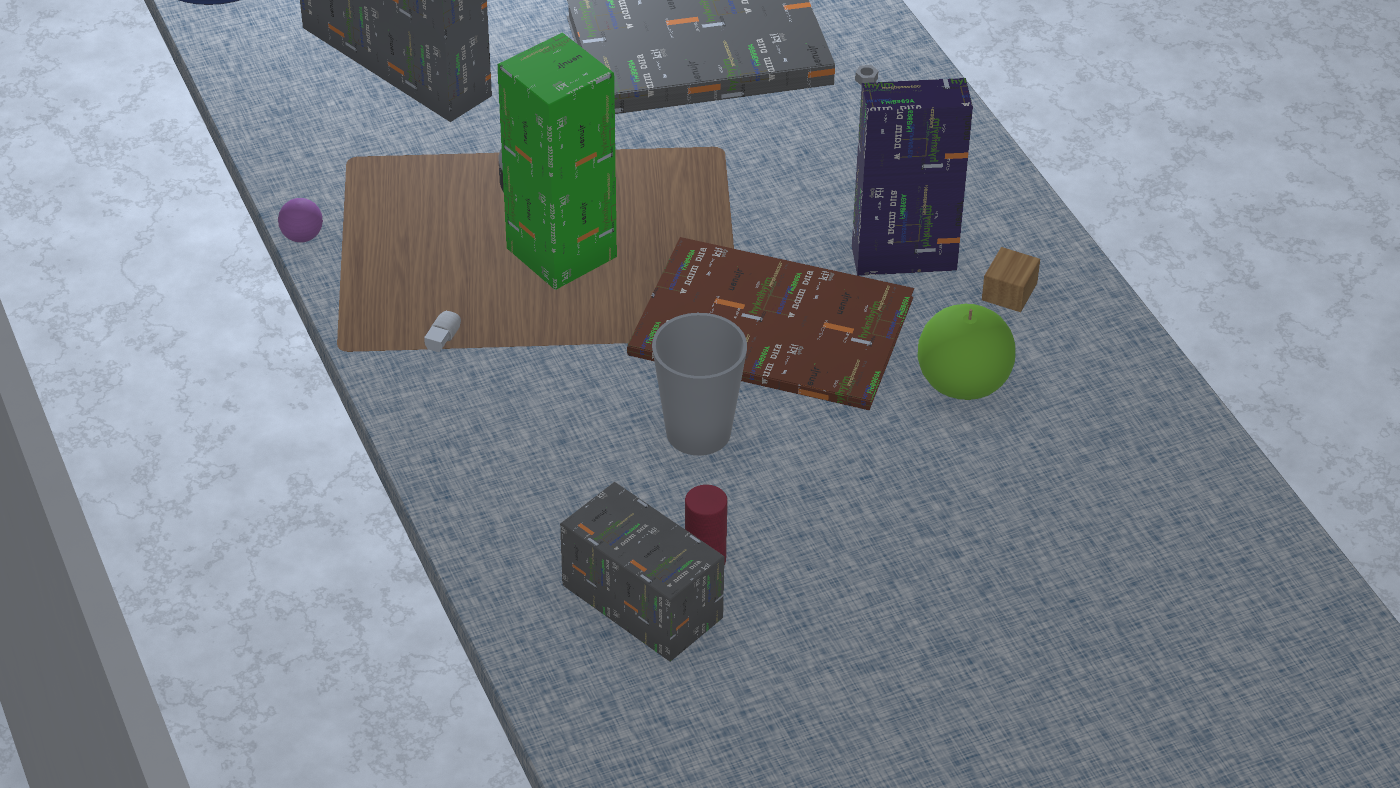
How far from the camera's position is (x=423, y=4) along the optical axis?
2.638 m

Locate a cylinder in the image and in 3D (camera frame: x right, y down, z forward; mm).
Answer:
[707, 516], at (6, 96, 2263)

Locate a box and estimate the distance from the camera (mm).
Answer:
(911, 175), 2488 mm

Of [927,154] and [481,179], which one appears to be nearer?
[927,154]

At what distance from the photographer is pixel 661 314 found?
8.241 feet

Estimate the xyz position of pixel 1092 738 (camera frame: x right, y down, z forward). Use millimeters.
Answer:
(299, 262, 2198)

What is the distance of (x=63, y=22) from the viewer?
383.8 centimetres

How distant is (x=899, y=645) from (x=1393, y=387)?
130.1 centimetres

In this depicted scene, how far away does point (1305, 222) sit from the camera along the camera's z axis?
3575 mm

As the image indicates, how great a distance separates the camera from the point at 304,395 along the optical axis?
10.966 ft

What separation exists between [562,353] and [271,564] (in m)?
0.782

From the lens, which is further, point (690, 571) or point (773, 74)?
point (773, 74)

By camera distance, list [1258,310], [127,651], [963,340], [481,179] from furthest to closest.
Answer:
[1258,310], [481,179], [963,340], [127,651]

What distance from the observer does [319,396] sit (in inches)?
131.56

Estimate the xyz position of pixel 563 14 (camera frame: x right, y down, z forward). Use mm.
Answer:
(-134, -373, 2833)

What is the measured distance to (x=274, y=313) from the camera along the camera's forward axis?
11.287 feet

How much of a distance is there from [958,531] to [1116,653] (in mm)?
173

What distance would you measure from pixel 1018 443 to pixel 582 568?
0.403 m

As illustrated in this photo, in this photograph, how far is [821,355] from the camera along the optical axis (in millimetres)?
2477
